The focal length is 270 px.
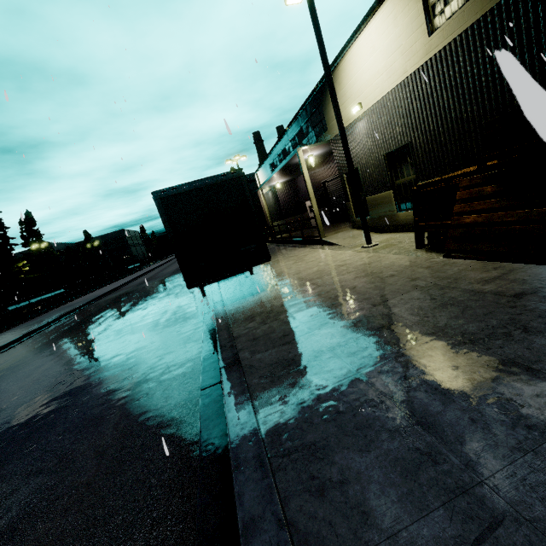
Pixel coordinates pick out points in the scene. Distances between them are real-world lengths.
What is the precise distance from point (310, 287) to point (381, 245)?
500 centimetres

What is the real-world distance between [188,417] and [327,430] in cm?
219

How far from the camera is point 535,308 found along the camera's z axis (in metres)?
3.35

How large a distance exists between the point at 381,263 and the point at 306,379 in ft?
16.4

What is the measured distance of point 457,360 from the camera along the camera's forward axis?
2.89 m

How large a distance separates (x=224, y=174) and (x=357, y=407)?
7013 millimetres

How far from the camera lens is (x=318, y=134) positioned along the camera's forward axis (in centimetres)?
1616

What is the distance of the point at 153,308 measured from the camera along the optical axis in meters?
12.9

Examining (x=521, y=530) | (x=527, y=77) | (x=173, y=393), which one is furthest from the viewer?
(x=173, y=393)

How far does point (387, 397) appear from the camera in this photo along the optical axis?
8.80 ft

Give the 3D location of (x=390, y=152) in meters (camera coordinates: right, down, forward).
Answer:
(4.78, -4.92, 11.12)

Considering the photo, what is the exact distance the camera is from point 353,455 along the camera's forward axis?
220 centimetres

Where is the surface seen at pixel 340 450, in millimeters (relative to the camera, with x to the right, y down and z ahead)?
(568, 1483, 2287)

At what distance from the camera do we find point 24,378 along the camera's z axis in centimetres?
823

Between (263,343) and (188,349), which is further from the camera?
(188,349)

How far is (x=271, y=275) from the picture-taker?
34.0ft

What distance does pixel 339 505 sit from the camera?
73.9 inches

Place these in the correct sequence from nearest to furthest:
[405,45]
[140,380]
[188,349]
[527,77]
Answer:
[527,77], [140,380], [188,349], [405,45]

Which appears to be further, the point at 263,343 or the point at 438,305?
the point at 263,343

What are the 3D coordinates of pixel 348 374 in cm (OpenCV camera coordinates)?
(89, 120, 322)

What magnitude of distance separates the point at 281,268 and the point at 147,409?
302 inches

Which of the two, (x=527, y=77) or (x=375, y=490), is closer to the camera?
(x=527, y=77)

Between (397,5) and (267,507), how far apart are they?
12794 millimetres
